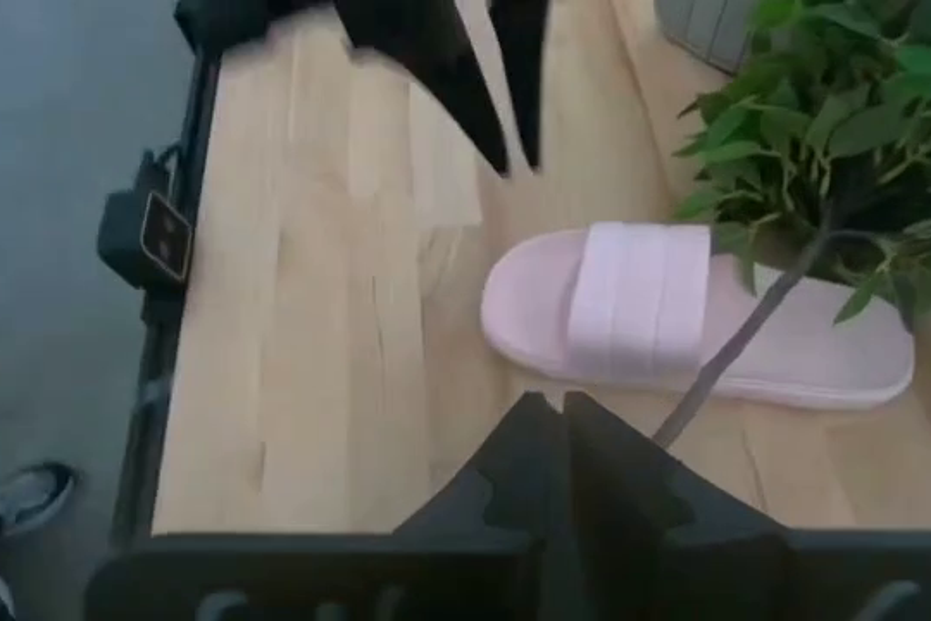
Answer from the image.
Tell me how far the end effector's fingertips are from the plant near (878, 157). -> around 25.9 centimetres
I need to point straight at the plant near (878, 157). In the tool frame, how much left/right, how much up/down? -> 17.4 centimetres right; 3.2 centimetres up
